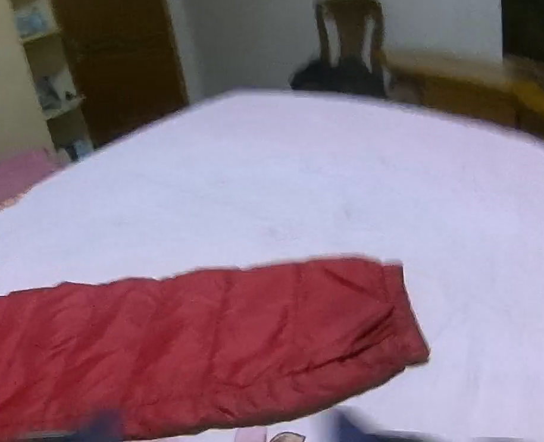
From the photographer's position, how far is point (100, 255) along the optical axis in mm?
375

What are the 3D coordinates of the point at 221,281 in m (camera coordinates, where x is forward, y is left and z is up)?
(0.287, 0.033, -0.039)

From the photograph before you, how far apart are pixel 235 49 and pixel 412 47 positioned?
121.3 cm

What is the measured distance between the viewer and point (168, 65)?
9.401 ft

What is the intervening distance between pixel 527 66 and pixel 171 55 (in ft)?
7.559

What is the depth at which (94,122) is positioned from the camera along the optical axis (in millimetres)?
2623

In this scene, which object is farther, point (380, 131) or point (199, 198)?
point (380, 131)

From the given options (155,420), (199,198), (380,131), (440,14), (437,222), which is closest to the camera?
(155,420)

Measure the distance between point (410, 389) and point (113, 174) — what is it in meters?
0.452

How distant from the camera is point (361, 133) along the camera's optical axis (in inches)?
20.24

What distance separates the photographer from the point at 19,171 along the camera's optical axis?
145.5cm

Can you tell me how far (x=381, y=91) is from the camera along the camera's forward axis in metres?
1.731

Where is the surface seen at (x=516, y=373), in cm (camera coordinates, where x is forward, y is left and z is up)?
(20.2, -13.2, -7.3)

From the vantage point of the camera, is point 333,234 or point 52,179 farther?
point 52,179

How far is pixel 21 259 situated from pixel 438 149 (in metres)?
0.441

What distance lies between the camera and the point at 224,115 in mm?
666

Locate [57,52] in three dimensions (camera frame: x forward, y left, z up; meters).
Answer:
(2.315, 1.218, 1.060)

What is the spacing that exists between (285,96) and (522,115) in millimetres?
756

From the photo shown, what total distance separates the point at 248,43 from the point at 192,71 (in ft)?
2.057

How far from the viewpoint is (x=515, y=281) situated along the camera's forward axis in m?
0.267

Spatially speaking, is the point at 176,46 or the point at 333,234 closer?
the point at 333,234

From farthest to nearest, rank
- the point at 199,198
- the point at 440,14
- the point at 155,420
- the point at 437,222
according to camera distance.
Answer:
the point at 440,14
the point at 199,198
the point at 437,222
the point at 155,420

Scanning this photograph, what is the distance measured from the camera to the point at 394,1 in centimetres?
169.9
